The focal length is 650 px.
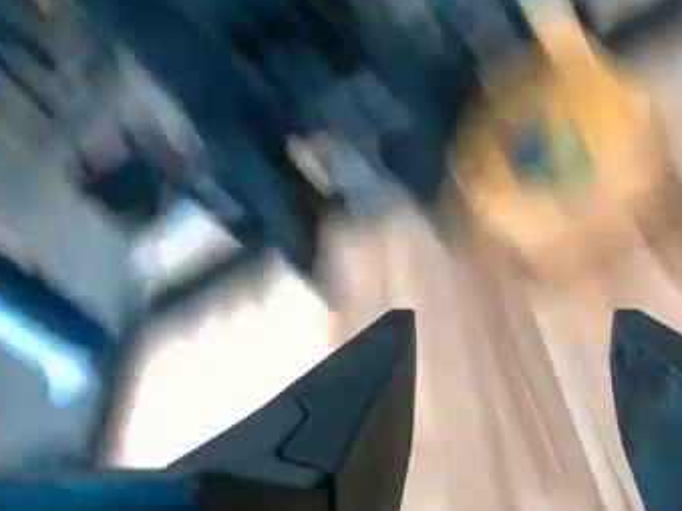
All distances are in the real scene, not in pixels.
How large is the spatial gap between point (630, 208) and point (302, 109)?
23.1 centimetres

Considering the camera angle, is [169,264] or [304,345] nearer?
[304,345]

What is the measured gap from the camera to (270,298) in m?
0.640

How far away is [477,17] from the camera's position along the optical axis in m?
0.274

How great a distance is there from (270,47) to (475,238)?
0.276m

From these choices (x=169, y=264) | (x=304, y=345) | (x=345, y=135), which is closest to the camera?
(x=345, y=135)

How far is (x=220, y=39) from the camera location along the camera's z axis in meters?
0.279

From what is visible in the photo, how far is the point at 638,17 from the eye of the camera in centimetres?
53.8

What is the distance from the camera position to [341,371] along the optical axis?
83mm

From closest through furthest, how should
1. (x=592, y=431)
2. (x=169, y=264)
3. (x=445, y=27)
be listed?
1. (x=445, y=27)
2. (x=592, y=431)
3. (x=169, y=264)

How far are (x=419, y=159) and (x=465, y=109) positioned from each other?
4.3 centimetres

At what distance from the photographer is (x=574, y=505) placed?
1.070ft

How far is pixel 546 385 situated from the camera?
383 millimetres

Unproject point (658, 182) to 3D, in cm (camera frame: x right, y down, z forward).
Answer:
(20.3, -4.7, 38.9)

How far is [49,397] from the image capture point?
291.6 centimetres

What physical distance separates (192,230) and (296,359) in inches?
12.49

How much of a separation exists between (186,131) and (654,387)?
0.257m

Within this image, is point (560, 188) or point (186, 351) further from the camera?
point (186, 351)

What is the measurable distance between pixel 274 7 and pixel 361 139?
0.066 meters

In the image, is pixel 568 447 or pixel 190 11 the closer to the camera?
pixel 190 11

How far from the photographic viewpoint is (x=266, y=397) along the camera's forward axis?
549 millimetres

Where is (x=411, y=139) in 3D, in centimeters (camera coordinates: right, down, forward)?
(2.7, -4.4, 24.5)

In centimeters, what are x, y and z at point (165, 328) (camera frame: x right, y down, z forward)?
(-17.6, 7.5, 72.2)
